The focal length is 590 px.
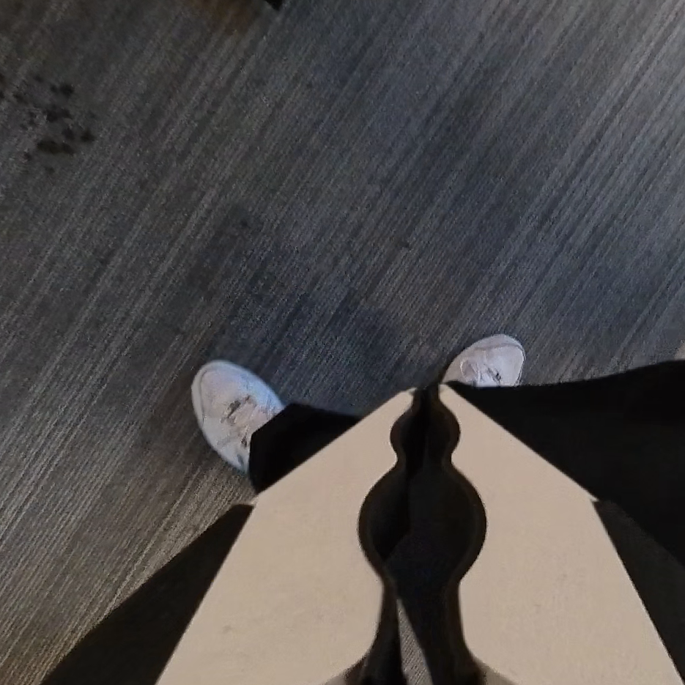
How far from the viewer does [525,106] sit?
942mm

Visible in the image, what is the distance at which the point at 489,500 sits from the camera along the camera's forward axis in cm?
9.1

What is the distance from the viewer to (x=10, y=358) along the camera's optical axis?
0.852 metres

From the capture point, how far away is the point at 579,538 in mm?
80

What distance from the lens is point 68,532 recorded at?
87.5 cm

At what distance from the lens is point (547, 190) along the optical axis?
95.7 cm

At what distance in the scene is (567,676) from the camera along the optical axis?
0.060m

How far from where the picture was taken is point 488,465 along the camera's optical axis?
9.9 centimetres

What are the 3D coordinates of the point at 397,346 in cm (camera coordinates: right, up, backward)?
(9.6, -1.5, -93.7)

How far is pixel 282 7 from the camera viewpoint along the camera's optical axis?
878 mm
